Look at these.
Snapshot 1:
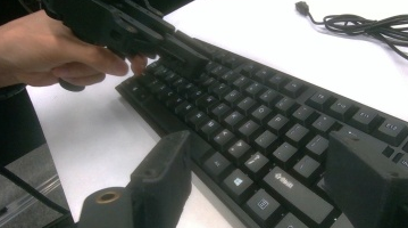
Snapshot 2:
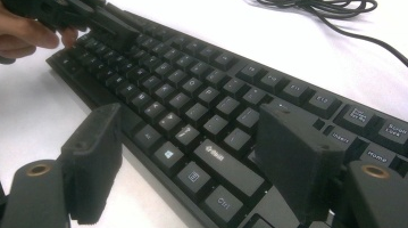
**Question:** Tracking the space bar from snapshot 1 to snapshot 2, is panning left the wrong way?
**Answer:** No.

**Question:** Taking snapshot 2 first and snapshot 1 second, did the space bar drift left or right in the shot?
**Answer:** Right.

